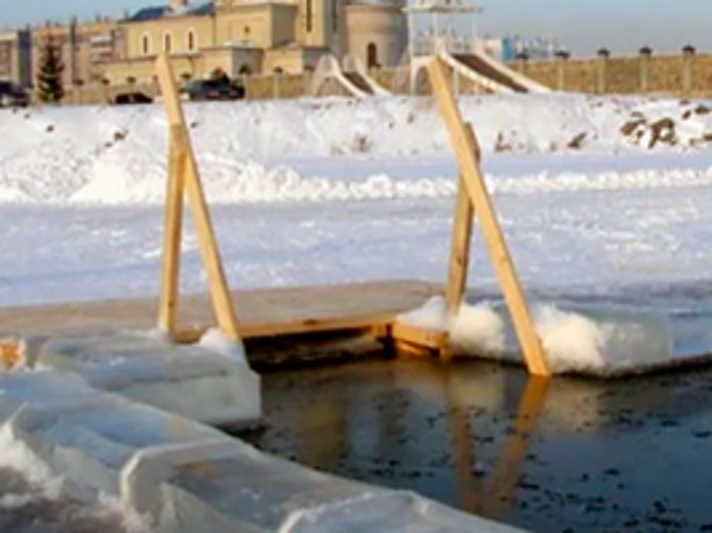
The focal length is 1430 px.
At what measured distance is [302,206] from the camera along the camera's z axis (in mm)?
18867

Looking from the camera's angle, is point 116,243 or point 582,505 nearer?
point 582,505

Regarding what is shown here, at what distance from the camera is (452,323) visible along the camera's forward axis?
798cm

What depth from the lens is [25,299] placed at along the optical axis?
35.1ft

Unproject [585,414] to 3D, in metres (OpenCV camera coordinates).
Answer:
(1.04, 0.67, 6.44)

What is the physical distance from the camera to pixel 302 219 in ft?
55.1

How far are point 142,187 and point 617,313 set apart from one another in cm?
1455

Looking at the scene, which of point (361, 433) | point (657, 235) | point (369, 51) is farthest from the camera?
point (369, 51)

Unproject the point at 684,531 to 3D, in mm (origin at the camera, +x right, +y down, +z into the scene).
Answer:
(1057, 859, 4562)

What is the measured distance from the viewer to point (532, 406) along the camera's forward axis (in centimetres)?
662

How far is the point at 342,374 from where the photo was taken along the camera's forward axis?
7642 mm

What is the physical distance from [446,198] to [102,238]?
6.41 metres

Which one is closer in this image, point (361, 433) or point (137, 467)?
point (137, 467)

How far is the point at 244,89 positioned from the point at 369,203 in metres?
41.2

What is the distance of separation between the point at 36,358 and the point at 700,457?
324 centimetres

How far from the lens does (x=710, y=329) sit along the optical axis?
7517 mm

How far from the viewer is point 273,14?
7153 cm

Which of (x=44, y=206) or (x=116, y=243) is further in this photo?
(x=44, y=206)

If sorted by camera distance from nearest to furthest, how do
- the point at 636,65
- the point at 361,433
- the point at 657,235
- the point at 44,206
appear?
the point at 361,433 → the point at 657,235 → the point at 44,206 → the point at 636,65

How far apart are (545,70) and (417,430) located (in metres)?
47.6

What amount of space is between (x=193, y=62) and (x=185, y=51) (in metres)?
3.25

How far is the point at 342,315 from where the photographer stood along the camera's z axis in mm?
8244

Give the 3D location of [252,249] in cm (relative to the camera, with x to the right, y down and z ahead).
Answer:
(-97, -17, 1369)
